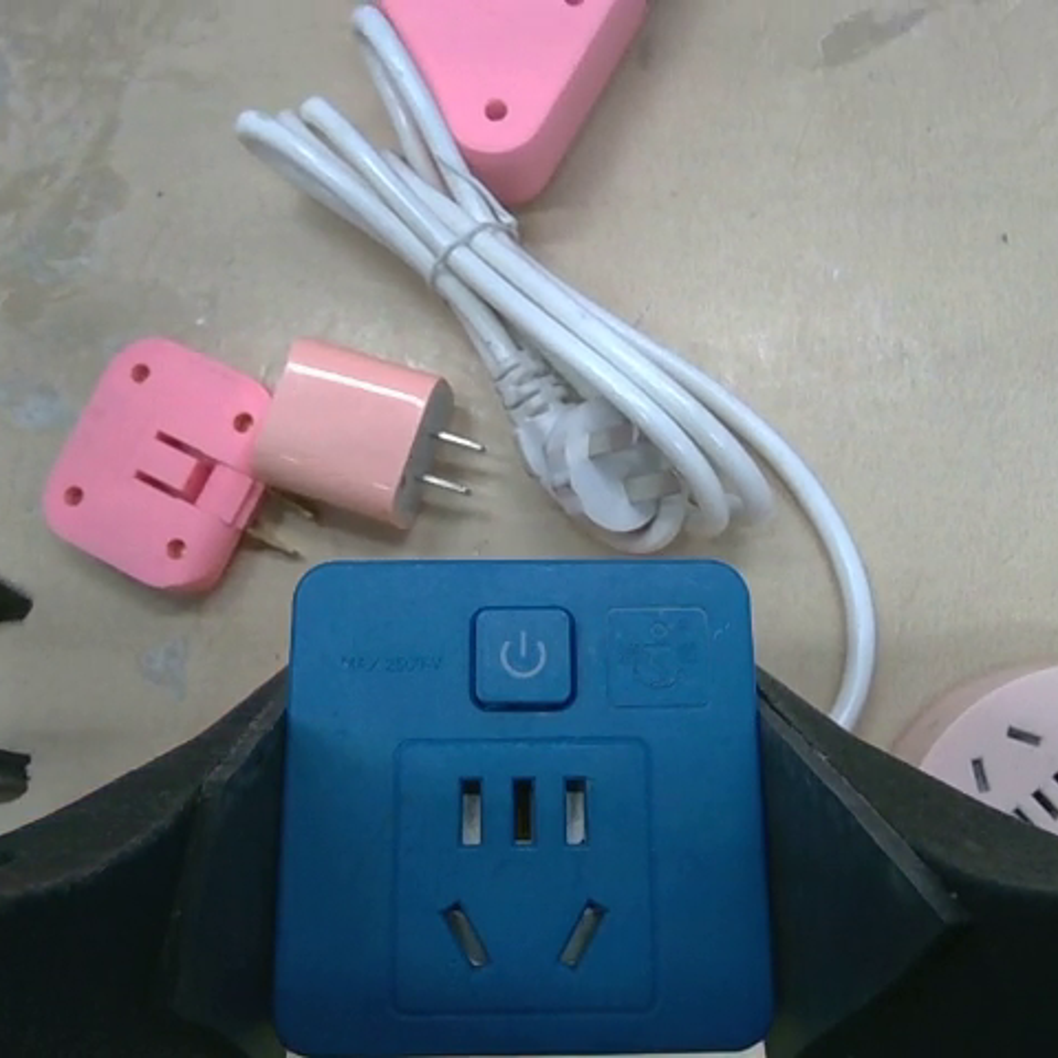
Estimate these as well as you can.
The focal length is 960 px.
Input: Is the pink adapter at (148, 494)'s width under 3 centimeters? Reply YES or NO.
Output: NO
